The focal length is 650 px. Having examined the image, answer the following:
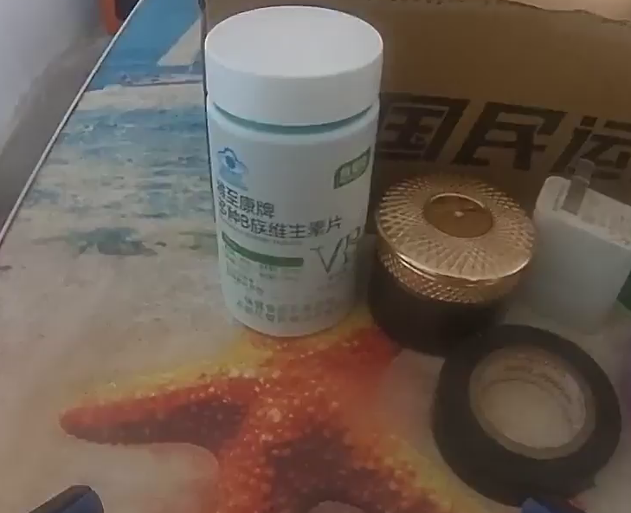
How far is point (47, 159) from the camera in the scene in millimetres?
312

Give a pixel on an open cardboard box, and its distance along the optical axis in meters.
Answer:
(570, 59), 0.211 meters

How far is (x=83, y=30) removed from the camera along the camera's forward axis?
4.698ft

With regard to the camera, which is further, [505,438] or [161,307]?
[161,307]

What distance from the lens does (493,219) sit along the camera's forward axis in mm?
218

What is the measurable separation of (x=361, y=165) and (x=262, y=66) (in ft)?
0.143

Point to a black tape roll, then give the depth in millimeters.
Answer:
(527, 414), 203 millimeters

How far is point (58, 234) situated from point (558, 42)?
21.5 centimetres

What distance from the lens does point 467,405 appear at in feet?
0.647

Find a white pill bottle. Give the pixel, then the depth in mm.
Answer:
(289, 180), 183 mm

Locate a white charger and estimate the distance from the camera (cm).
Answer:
(583, 250), 21.8 cm

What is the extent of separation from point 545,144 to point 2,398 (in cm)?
22.2

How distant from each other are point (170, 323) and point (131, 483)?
2.59 inches

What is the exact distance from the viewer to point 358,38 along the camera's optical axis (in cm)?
17.8

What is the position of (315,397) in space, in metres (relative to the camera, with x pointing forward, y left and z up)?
(0.214, 0.000, -0.047)

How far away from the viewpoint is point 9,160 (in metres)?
1.087

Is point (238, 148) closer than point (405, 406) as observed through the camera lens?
Yes

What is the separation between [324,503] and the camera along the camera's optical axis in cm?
18.6

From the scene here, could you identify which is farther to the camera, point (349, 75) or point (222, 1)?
point (222, 1)

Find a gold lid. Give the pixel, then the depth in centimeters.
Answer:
[453, 258], 20.3 centimeters

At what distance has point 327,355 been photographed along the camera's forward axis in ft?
0.745

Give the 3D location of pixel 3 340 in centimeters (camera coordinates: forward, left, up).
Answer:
(22.7, 11.9, -2.9)
